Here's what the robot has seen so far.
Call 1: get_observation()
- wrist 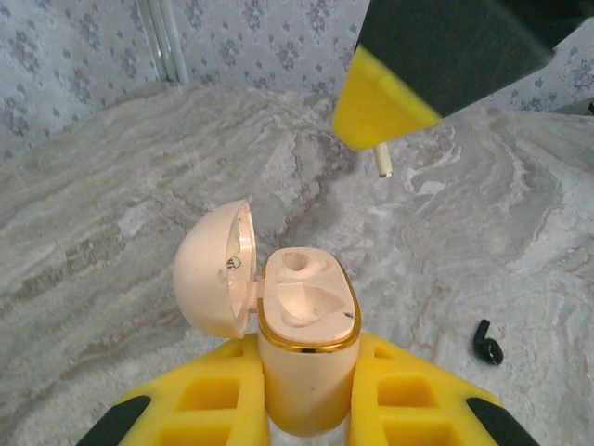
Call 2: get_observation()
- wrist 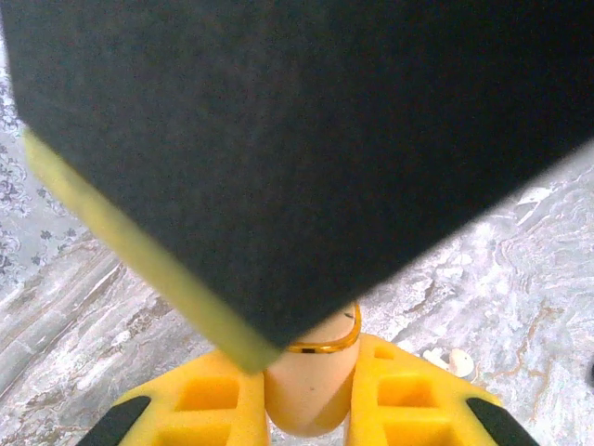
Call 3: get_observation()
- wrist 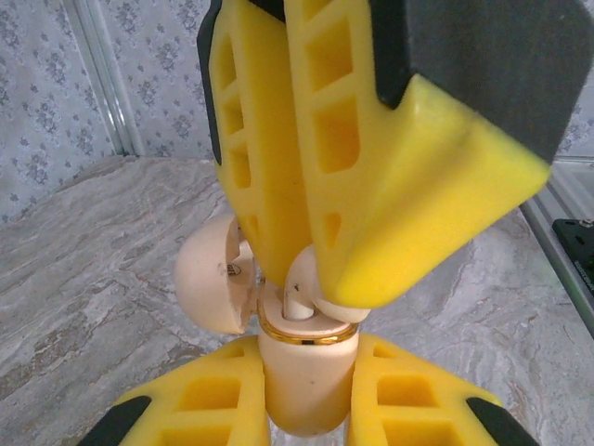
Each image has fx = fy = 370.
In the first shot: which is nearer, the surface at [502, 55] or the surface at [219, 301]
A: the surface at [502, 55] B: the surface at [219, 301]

B: the surface at [219, 301]

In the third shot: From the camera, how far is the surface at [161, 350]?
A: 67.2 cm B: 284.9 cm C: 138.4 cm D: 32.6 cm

D: 32.6 cm

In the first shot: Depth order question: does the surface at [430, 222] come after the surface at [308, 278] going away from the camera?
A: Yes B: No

A: Yes

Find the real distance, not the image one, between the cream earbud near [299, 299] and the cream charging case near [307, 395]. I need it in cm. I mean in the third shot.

1.9 cm

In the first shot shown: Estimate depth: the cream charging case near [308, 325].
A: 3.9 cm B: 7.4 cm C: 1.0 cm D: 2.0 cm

B: 7.4 cm

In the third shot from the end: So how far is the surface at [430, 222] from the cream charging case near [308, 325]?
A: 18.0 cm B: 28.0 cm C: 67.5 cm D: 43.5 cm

B: 28.0 cm

